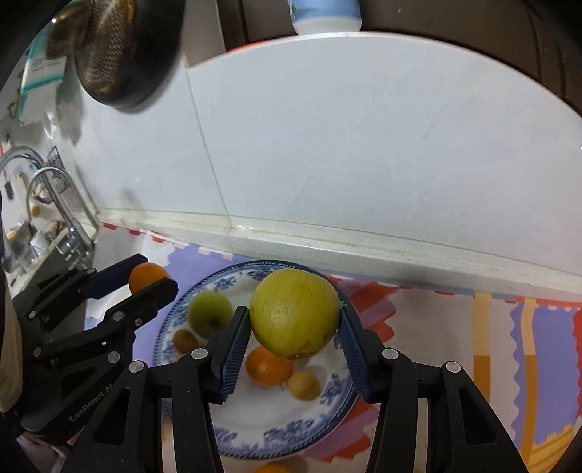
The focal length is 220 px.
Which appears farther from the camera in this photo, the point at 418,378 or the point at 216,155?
the point at 216,155

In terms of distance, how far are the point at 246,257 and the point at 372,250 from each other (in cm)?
15.9

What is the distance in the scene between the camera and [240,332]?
3.80 inches

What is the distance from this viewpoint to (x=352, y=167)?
0.177 meters

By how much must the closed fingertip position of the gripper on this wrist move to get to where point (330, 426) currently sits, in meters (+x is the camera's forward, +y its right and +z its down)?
(0.004, 0.027, 0.102)

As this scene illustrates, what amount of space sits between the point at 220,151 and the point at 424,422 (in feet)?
1.075

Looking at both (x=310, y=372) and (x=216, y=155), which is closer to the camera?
(x=310, y=372)

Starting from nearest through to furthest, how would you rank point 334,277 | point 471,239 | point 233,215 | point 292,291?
point 292,291 < point 471,239 < point 334,277 < point 233,215

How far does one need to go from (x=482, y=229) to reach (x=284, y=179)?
0.205 meters

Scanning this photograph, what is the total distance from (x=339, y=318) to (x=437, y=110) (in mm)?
159

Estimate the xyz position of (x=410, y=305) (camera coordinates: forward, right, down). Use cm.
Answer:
(21.1, 12.4, 5.8)

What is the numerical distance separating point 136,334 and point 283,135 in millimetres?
291

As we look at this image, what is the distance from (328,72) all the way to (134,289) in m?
0.209

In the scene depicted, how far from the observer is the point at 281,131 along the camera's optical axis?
0.174 metres

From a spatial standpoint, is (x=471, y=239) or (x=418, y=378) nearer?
(x=418, y=378)

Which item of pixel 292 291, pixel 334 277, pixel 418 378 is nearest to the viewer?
pixel 418 378

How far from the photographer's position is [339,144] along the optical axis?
6.56 inches

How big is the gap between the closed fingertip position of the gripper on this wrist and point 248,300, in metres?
0.130

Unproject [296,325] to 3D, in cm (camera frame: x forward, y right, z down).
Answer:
(10.0, 0.1, 3.5)

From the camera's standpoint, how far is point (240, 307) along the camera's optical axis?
0.114m

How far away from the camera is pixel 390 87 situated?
0.118 metres

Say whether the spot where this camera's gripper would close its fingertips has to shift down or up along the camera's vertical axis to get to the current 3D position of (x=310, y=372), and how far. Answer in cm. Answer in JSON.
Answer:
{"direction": "down", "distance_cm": 6.4}

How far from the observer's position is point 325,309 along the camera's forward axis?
10.6 centimetres

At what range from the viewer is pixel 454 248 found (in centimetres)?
18.9

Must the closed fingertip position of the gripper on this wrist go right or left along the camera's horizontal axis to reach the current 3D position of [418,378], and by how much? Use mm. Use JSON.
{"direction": "right", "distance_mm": 45}

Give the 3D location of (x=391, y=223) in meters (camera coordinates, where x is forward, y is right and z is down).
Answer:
(0.201, 0.094, -0.026)

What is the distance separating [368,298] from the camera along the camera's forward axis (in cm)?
22.6
